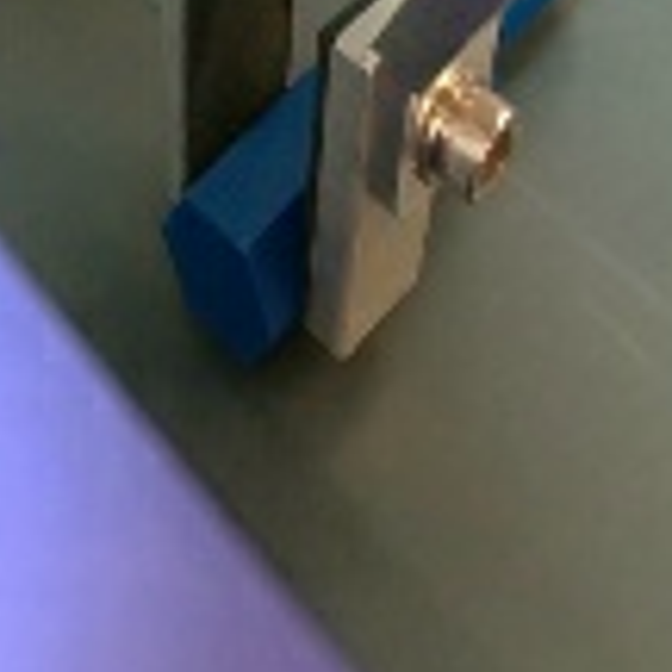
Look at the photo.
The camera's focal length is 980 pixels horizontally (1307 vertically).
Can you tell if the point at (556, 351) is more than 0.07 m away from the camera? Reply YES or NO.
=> YES.
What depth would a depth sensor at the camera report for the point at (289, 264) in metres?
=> 0.148 m.
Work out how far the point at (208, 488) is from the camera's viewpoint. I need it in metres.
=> 0.142 m.
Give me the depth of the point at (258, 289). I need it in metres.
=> 0.144 m.
